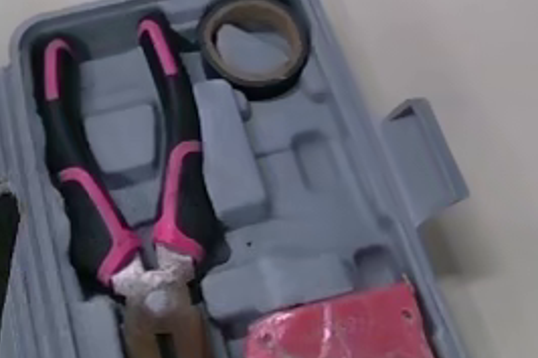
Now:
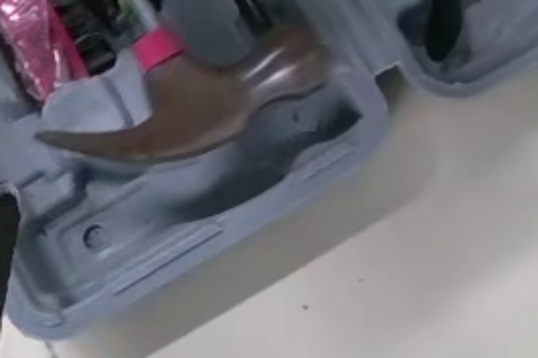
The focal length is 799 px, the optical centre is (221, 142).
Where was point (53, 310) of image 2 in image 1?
out of view
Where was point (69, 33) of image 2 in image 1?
out of view
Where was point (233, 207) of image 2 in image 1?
out of view
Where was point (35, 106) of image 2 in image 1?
out of view
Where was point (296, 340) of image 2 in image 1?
out of view
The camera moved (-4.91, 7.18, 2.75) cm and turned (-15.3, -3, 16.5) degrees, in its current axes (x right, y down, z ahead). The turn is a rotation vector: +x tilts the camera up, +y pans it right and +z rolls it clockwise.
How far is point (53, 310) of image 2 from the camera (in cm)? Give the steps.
Match in image 1: out of view, so can't triangulate
Depth by eye ~ 22.3 cm
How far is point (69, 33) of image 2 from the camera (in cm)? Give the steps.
Match in image 1: out of view, so can't triangulate
Depth by eye ~ 24.1 cm
